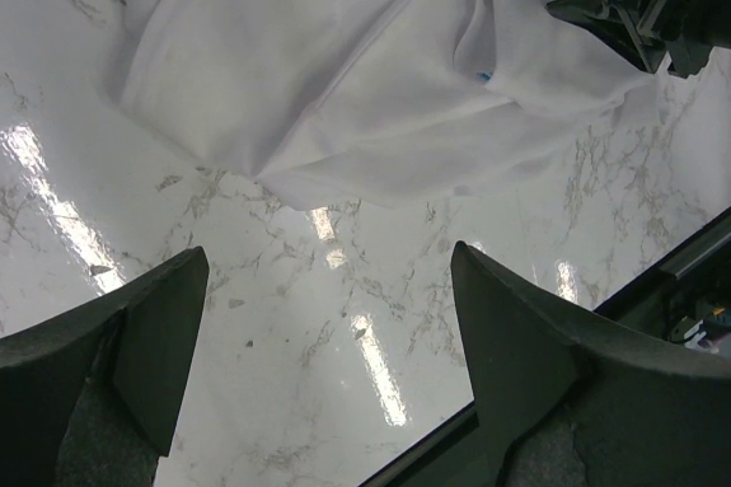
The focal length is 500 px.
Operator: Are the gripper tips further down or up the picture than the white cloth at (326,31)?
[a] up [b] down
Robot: [b] down
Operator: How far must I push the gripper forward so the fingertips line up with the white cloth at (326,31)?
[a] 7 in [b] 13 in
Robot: [a] 7 in
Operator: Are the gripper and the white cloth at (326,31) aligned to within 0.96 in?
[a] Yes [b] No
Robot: [b] No
